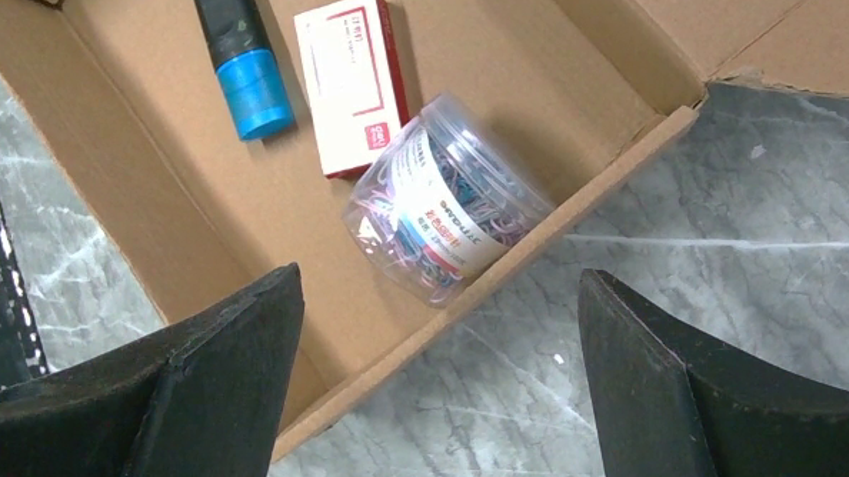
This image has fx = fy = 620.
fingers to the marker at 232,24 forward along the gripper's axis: 0.15 metres
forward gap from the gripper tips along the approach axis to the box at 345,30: 0.13 metres
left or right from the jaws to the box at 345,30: Left
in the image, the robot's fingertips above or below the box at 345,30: Below
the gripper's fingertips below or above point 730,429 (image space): Above
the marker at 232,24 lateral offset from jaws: 0.09 metres left
